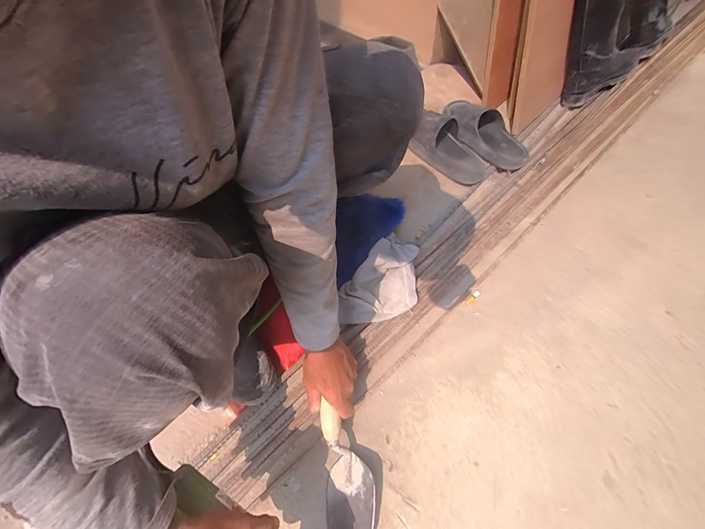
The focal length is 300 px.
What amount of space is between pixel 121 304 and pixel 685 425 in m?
0.765

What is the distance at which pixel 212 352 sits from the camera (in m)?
0.183

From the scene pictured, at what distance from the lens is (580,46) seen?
75.6 cm

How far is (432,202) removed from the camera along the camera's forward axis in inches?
28.85

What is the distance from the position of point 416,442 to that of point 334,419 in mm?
152

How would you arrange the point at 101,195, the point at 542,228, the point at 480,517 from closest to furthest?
the point at 101,195 → the point at 480,517 → the point at 542,228

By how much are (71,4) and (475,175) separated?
0.738 meters

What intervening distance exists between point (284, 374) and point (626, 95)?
123.1cm

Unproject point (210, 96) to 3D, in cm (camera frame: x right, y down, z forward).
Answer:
(-9.2, -10.9, 19.4)

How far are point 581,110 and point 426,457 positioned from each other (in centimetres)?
98.2

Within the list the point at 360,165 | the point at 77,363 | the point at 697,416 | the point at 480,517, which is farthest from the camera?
the point at 697,416

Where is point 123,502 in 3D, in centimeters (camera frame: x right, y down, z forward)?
(-20.7, 21.5, 27.0)

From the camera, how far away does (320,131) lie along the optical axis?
27.1 cm

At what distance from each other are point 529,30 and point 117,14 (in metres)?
0.802

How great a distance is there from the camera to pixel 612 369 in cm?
52.4

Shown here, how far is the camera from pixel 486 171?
2.438 feet

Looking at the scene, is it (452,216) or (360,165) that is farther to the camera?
(452,216)

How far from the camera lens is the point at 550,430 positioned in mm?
483

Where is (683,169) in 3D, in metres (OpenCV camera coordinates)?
(0.851, -0.244, 0.770)

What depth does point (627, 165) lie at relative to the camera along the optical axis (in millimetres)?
731

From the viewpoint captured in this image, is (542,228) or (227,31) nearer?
(227,31)

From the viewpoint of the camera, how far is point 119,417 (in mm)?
172

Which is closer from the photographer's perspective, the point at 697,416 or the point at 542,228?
the point at 697,416
